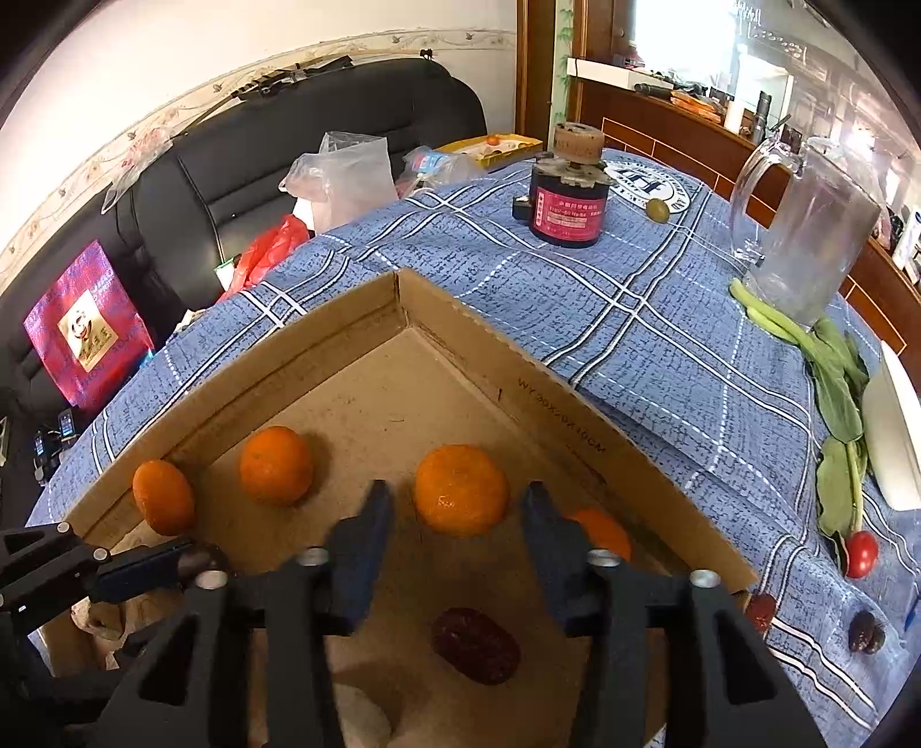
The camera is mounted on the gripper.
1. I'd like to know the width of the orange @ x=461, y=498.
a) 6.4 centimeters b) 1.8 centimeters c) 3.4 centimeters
c
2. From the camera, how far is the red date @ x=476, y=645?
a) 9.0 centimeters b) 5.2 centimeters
a
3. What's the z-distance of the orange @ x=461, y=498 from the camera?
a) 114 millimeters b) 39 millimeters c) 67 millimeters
a
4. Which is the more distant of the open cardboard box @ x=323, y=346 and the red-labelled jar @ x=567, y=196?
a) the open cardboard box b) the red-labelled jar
b
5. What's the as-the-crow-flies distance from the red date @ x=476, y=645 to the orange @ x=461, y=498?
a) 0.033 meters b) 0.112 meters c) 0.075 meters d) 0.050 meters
d
